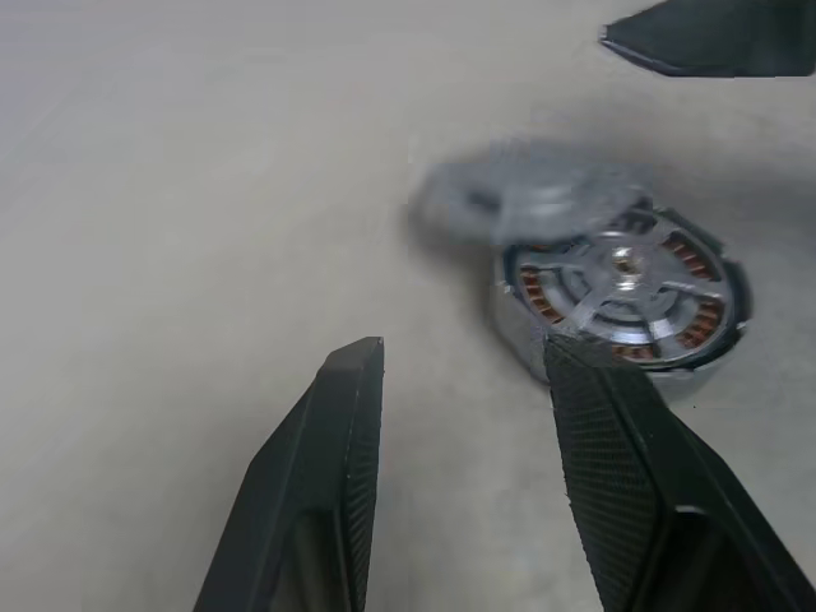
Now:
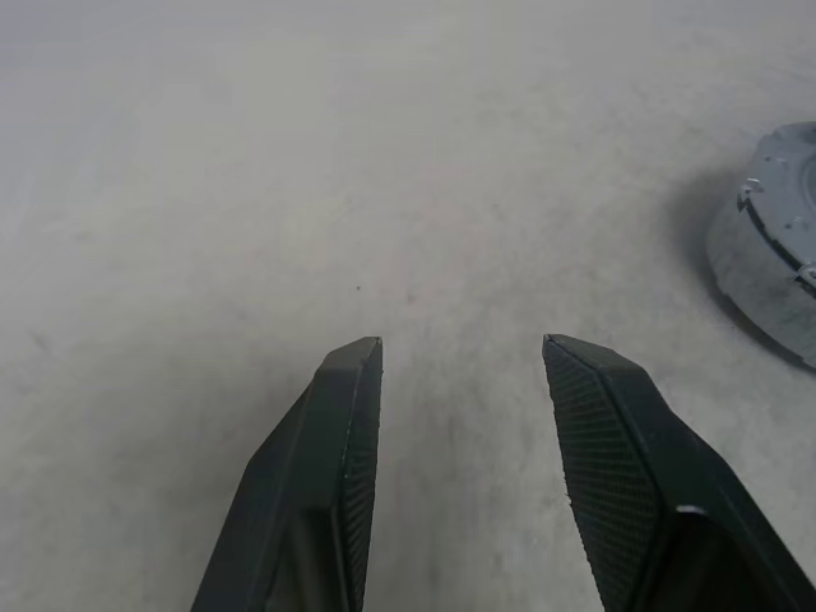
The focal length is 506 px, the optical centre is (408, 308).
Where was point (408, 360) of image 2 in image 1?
hidden
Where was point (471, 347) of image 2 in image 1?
hidden
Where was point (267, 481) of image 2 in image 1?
on the gripper
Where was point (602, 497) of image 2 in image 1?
on the gripper
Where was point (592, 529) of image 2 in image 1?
on the gripper
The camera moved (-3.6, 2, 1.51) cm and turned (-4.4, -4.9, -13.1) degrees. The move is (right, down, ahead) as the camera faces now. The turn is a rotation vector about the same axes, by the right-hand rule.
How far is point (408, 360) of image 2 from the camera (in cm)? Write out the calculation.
In image 1: hidden, so can't triangulate
Estimated depth ≈ 15.4 cm
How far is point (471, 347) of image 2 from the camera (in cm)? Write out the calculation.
In image 1: hidden, so can't triangulate
Estimated depth ≈ 15.8 cm
